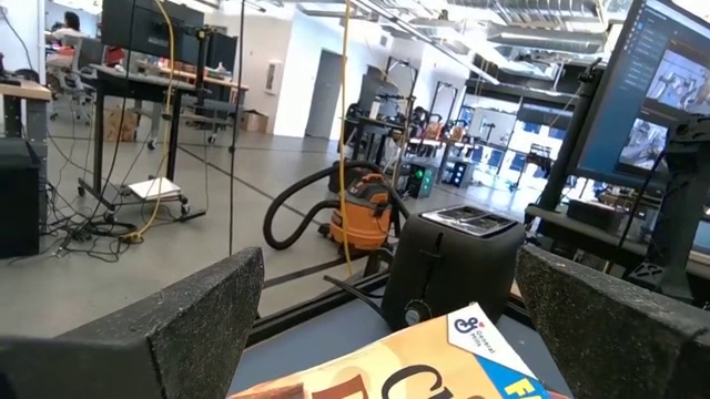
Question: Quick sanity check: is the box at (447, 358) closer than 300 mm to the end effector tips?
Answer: yes

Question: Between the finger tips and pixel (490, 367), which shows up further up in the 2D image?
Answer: the finger tips

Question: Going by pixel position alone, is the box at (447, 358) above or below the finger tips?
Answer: below

